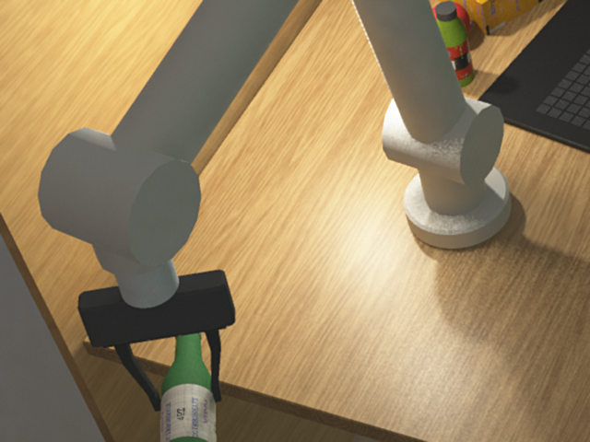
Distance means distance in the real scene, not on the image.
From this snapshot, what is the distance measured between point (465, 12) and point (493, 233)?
41.7 cm

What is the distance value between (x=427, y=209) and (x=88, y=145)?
703 millimetres

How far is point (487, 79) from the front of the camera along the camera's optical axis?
2.378m

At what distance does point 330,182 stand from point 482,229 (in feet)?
0.855

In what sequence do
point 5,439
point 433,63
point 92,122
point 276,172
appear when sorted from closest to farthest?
point 433,63 < point 92,122 < point 276,172 < point 5,439

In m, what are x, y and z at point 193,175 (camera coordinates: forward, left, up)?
(1.592, 0.099, 0.044)

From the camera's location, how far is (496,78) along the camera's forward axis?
7.744ft

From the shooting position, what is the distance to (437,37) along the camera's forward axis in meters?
1.938

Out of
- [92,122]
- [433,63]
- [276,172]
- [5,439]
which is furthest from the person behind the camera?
[5,439]

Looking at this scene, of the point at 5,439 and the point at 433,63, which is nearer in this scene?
the point at 433,63

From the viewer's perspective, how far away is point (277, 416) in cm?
280.3

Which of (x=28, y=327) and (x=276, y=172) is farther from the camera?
(x=28, y=327)

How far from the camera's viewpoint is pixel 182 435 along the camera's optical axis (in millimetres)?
1733

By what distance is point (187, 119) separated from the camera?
5.242 feet

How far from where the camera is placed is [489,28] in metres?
2.438

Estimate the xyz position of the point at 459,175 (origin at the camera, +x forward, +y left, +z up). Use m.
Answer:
(2.054, -0.207, 0.057)

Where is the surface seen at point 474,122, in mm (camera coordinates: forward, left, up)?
(2039, -224, 123)

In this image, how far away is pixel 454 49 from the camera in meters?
2.325

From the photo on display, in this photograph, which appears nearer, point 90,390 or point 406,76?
point 406,76

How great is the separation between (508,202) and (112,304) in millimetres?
684

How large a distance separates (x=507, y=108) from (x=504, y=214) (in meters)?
0.213

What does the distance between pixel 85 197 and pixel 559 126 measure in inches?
35.80

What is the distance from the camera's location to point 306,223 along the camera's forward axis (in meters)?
2.257
